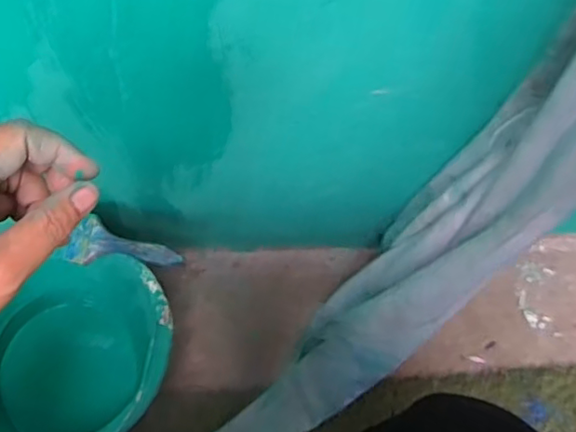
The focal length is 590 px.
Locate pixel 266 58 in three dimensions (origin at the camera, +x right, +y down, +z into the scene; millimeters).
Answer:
(-19, -139, 517)

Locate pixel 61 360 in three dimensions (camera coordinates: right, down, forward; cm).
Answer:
(-27.2, 17.4, 70.8)

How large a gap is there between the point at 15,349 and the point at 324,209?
415mm

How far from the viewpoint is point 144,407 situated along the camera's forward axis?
0.59 metres

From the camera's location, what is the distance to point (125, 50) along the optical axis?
1.571 ft

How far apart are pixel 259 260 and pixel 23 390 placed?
0.36m

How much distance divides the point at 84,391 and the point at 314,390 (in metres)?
0.27

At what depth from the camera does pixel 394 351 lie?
0.65m

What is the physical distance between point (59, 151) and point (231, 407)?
562 mm

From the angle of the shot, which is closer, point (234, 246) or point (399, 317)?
point (399, 317)

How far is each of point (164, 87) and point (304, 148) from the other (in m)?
0.18

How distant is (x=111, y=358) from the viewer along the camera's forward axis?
0.72m

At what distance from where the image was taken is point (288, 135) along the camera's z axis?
0.63 meters

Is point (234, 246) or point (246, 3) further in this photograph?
point (234, 246)

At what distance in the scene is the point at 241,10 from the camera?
46.3 centimetres

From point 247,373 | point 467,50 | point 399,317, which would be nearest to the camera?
point 467,50

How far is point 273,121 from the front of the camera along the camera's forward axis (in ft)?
1.98

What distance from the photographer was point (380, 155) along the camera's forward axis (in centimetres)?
67.6

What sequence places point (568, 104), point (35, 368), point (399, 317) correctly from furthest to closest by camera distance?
point (35, 368) > point (399, 317) > point (568, 104)

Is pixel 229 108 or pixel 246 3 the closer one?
pixel 246 3

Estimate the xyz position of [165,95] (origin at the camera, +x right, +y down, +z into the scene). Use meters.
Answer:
(-0.115, -0.112, 0.541)

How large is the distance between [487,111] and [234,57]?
0.26 m

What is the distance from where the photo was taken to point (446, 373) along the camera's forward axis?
0.82 meters
